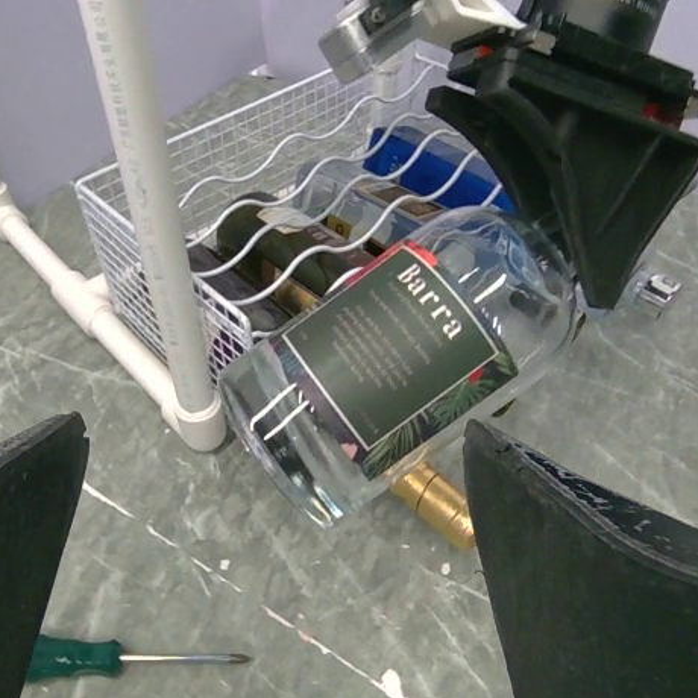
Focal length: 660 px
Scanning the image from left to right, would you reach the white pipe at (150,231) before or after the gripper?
before

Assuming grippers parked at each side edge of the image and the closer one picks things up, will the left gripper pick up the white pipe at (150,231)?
yes

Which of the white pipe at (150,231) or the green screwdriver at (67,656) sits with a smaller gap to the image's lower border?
the green screwdriver

